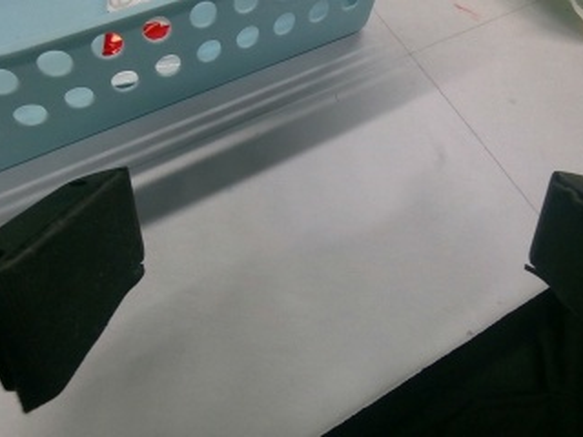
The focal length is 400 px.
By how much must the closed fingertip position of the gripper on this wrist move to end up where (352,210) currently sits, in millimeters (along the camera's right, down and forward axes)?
(13, 2, 36)

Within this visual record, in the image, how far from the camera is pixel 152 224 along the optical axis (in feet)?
0.457

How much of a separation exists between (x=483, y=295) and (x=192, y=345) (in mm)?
99

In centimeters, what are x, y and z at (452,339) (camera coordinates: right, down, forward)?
(5.3, 4.0, 12.7)

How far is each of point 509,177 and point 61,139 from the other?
169mm

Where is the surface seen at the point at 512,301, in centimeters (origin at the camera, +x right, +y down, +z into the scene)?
(7.7, 2.9, 13.3)

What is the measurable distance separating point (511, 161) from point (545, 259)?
3.38 inches

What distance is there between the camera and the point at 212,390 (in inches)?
4.73

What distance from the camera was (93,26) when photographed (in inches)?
4.58

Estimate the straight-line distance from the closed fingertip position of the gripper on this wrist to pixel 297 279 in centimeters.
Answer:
3.7

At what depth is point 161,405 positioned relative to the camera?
0.118 metres

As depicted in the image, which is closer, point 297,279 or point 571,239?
point 571,239

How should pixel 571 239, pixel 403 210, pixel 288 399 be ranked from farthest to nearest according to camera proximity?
pixel 403 210 → pixel 288 399 → pixel 571 239

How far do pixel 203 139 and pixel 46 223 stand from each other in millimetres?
95

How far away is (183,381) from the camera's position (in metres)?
0.121

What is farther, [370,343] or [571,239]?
[370,343]

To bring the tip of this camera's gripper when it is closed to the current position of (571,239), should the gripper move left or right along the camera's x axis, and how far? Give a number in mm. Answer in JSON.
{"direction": "right", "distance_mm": 45}

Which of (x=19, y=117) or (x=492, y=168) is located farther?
(x=492, y=168)

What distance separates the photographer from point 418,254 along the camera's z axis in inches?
5.44

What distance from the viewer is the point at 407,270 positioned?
5.34 inches

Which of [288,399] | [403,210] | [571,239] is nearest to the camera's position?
[571,239]

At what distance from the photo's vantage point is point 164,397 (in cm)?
11.9

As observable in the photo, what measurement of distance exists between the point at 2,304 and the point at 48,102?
9.9 centimetres

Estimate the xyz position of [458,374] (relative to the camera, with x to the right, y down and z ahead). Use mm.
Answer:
(52, 49, 121)

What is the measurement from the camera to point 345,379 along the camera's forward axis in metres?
0.122

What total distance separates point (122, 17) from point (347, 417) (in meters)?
0.136

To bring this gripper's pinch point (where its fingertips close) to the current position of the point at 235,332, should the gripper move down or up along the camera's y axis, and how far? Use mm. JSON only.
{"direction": "down", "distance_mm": 41}
